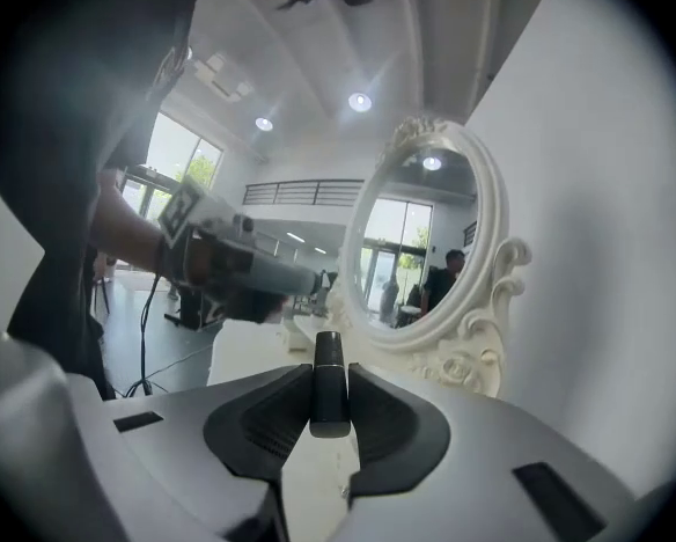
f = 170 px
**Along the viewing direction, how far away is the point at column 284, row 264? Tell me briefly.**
Its depth is about 5.9 in.

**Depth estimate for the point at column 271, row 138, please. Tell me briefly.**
The depth is 174.0 in.

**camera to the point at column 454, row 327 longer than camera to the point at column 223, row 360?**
No

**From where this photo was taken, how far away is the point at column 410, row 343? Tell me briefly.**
13.6 in, roughly.

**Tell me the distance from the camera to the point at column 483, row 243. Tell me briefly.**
Looks like 10.0 in.

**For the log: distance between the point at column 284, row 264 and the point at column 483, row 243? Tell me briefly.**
Somewhere around 12.7 in.

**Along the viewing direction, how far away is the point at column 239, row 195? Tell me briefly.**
Close to 195.4 in.

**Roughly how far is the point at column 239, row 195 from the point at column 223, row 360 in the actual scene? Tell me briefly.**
approx 238.0 in

